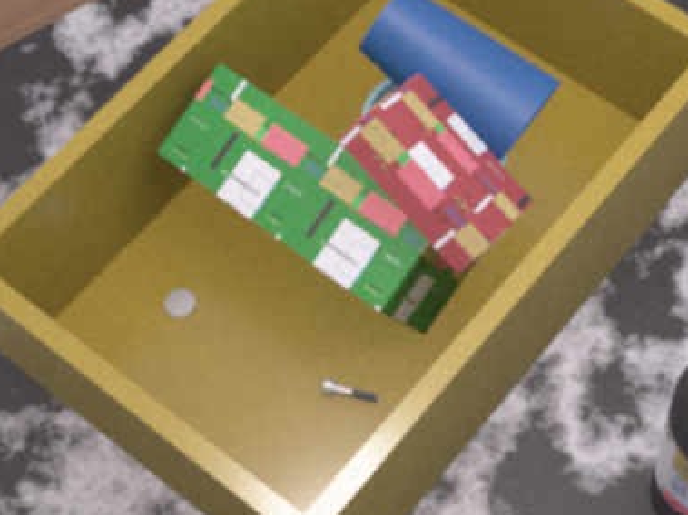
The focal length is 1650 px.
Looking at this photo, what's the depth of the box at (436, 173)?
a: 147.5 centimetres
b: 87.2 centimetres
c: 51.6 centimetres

b

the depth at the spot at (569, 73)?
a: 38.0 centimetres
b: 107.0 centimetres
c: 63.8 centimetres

b

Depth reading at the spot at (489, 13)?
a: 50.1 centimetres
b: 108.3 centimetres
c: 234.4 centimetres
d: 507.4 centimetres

b

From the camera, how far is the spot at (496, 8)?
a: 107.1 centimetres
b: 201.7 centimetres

a

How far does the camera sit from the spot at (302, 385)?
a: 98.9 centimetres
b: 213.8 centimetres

a

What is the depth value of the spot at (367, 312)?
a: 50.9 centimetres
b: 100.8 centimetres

b

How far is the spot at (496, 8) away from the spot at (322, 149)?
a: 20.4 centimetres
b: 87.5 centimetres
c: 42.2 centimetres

a

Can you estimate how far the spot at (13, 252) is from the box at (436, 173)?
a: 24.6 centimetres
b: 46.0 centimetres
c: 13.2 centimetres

a

